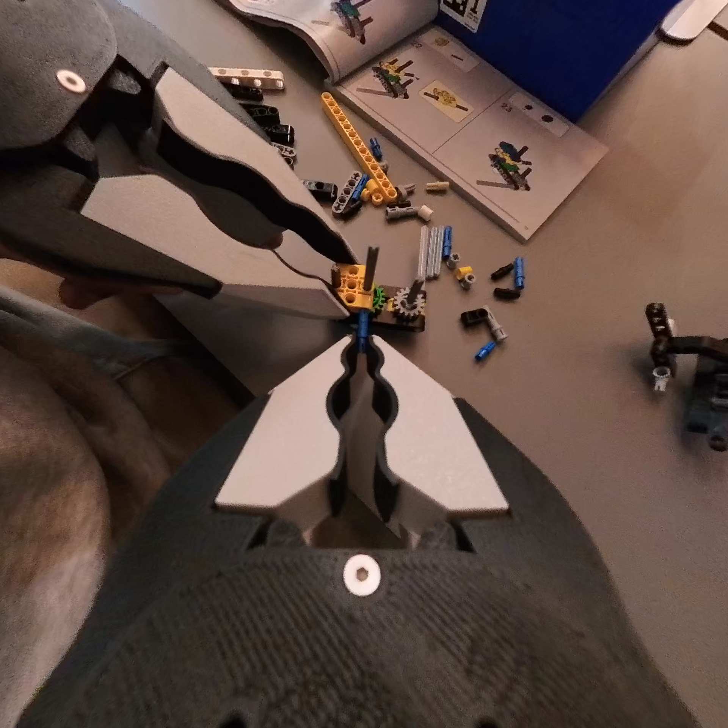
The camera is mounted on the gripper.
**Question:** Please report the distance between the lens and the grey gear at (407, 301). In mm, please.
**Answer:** Its depth is about 166 mm.

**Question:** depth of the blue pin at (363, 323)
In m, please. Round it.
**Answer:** Approximately 0.16 m.

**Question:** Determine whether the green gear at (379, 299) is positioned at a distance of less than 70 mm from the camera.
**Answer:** no

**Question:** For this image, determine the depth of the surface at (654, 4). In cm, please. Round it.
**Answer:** Around 18 cm.

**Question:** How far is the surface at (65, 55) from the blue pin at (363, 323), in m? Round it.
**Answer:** It's about 0.13 m.

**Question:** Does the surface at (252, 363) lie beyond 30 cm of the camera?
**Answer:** no

